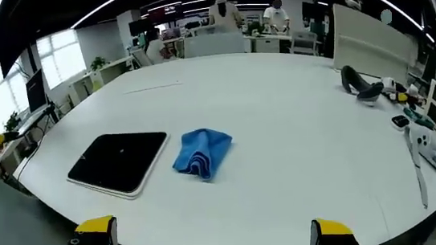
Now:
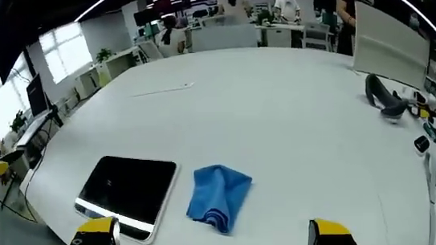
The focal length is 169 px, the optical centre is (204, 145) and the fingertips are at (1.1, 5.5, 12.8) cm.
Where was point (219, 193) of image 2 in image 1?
[203, 146]
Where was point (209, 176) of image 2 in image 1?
[194, 138]
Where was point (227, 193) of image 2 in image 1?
[210, 149]
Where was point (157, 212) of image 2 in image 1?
[145, 171]
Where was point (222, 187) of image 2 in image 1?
[205, 144]
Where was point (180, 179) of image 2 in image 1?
[169, 145]
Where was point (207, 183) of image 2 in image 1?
[192, 143]
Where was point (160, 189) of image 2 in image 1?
[150, 153]
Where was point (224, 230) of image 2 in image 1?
[206, 175]
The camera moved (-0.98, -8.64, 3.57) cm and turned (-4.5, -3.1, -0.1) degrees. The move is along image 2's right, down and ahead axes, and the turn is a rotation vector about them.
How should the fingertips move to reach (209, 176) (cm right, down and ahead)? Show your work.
In image 1: (194, 138)
Lens distortion: small
Without the rotation = (194, 138) rotated by (4.5, 3.1, 0.1) degrees = (203, 125)
Parallax in y = 125 - 176 = -51 px
Pixels from centre = 125 - 145 = -20 px
Depth = (focal length * move down - pixels from centre * move ahead) / parallax = (169 * (-8.64) - (-20) * 3.57) / (-51) = (-1460.16 - (-71.4)) / (-51) = -1388.76 / (-51) = 27.2 cm
Right of the camera = (x - centre x) * depth / focal length = (209 - 204) * 27.2 / 169 = 0.8 cm
Down from the camera = (y - centre y) * depth / focal length = (176 - 145) * 27.2 / 169 = 5.0 cm
From the fingertips = (right, down, depth) - fingertips = (0.8, 5.0, 27.2) - (1.1, 5.5, 12.8) = (-0.3, -0.5, 14.4) cm
Between the fingers? no
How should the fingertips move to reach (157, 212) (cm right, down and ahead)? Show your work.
In image 1: (145, 171)
Lens distortion: too large to triangulate
Depth by eye ≈ 24.3 cm
Right of the camera ≈ -7.4 cm
Down from the camera ≈ 10.4 cm
From the fingertips = (right, down, depth) - fingertips = (-7.4, 10.4, 24.3) - (1.1, 5.5, 12.8) = (-8.5, 4.9, 11.5) cm
Between the fingers? no
